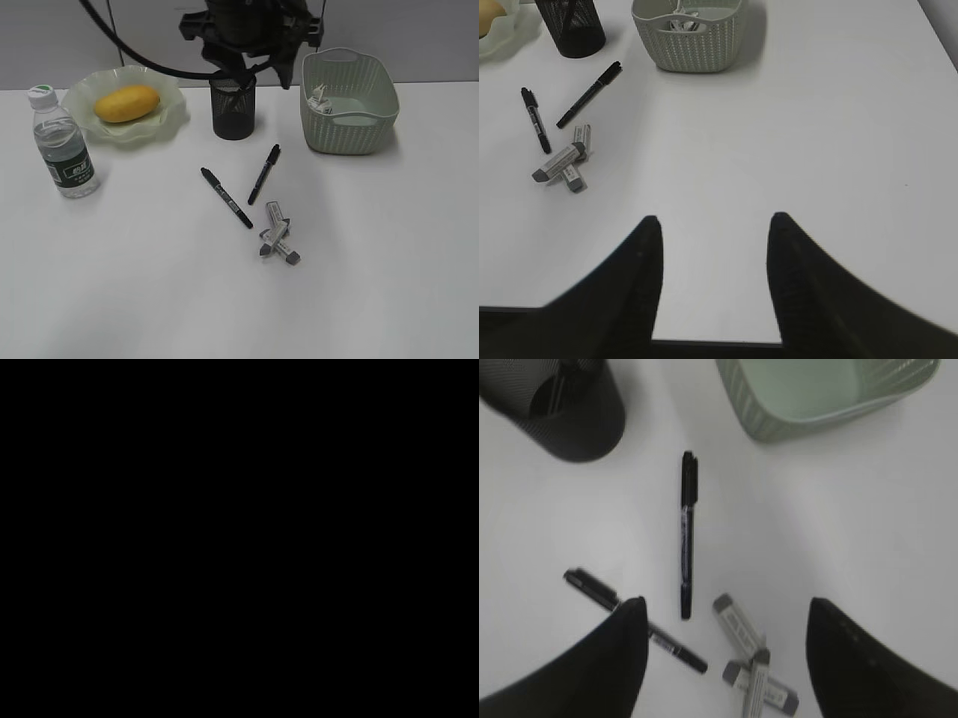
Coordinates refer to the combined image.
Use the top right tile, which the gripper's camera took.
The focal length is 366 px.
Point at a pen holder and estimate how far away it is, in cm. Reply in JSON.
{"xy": [572, 31], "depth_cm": 55.3}
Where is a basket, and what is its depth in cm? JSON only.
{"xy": [692, 41], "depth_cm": 48.0}
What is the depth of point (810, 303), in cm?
7.7
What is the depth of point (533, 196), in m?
0.425
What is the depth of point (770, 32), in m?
0.586
